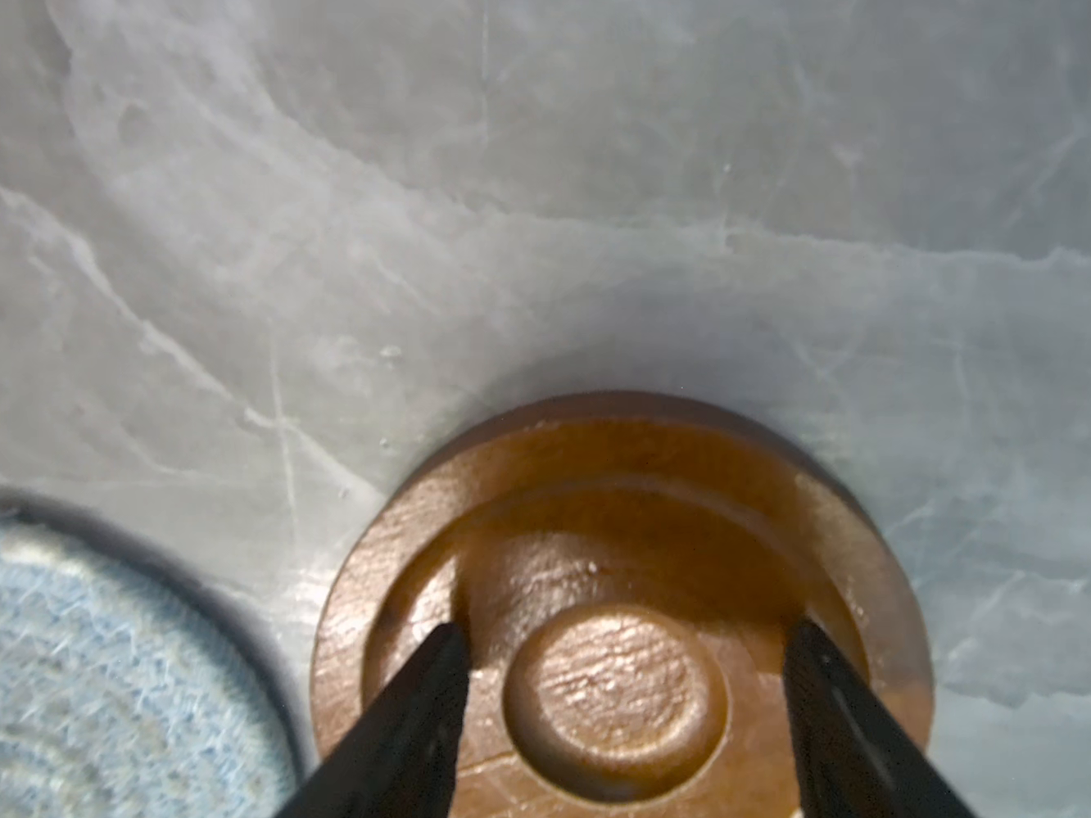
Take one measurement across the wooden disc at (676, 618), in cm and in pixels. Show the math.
Physical span ≈ 10.7 cm
Edge pixels: (322, 618), (921, 618)
Apparent span = 921 − 322 = 599 px
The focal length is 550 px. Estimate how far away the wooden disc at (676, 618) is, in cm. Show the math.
Distance from the camera = focal length × physical span ÷ apparent span = 550 × 10.7 ÷ 599 = 9.8 cm
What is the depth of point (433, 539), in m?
0.10
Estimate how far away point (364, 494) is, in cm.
10.2
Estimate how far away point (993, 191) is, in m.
0.09
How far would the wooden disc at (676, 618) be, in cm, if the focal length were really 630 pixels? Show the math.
Distance from the camera = focal length × physical span ÷ apparent span = 630 × 10.7 ÷ 599 = 11.3 cm
